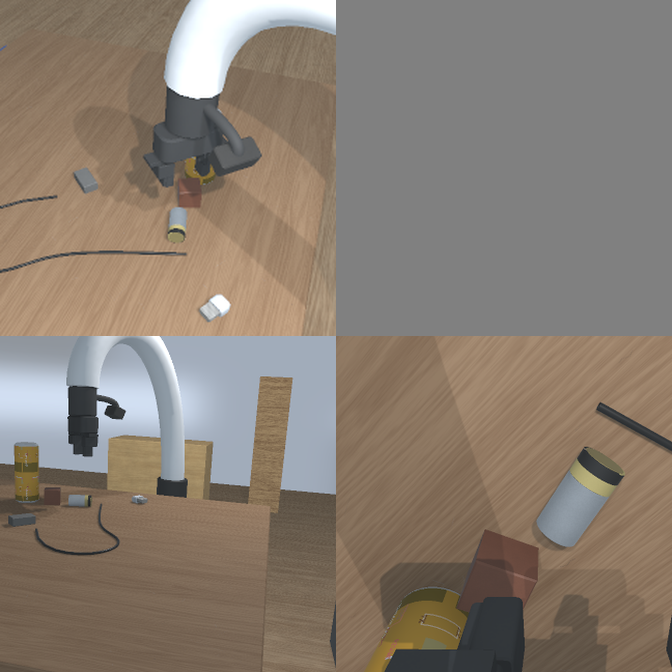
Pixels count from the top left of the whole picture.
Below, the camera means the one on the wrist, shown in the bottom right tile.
[request] Depth ordering question: point <641, 470> in front of point <416, 599> relative to the camera? Return a boolean.
[reply] true
[request] Any idea how far the block near <500, 570> is from the battery near <579, 497>? A rough figure will do. Don't use digits.
[reply] two inches
[request] Which is the more distant of the block near <500, 570> and point <381, 509>?
[reply] point <381, 509>
[request] Which object has the greater depth, the battery near <579, 497> or point <593, 625>?
[reply] point <593, 625>
[request] Relative to the camera, is point <552, 400> farther off than point <341, 620>? Return a boolean.
[reply] false
